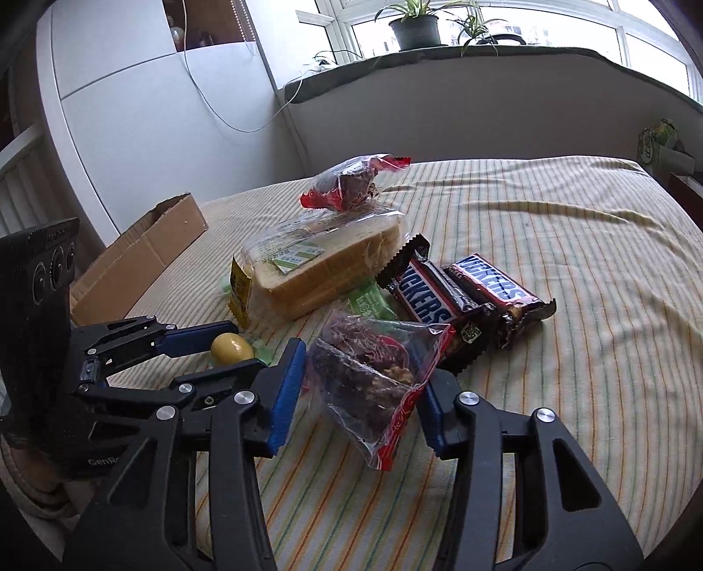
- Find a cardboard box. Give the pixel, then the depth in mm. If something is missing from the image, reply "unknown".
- (141,254), 271 millimetres
